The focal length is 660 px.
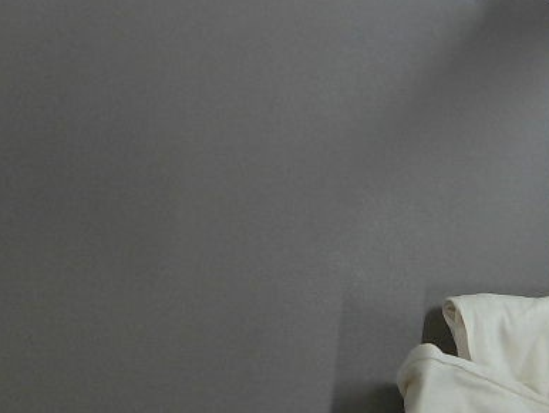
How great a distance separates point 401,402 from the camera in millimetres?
317

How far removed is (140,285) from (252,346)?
0.056 m

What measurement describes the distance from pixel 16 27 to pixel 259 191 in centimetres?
13.4

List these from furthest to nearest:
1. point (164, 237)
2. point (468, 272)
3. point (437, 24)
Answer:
1. point (437, 24)
2. point (468, 272)
3. point (164, 237)

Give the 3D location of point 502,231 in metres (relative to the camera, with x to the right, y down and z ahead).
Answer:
(0.129, 0.014, 0.370)

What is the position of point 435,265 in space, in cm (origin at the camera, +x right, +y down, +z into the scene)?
(8.5, 3.1, 34.7)

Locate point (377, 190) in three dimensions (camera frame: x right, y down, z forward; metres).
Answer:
(0.055, -0.009, 0.348)

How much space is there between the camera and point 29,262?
10.89 inches

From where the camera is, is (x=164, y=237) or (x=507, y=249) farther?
(x=507, y=249)

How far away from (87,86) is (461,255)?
209 mm

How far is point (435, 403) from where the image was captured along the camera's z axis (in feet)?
1.002

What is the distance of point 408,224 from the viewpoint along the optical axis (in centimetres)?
34.8

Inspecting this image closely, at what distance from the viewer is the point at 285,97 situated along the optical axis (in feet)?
1.131

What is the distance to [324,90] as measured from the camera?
14.01 inches

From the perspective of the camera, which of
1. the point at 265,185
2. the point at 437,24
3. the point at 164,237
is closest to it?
the point at 164,237

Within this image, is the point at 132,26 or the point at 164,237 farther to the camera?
the point at 132,26

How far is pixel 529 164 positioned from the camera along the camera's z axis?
392mm

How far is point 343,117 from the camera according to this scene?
354mm

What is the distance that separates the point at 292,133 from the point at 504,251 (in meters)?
0.138

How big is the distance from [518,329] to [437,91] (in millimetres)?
142

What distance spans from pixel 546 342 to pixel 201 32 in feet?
0.799

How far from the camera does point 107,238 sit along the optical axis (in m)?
0.291

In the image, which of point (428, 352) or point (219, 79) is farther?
point (219, 79)
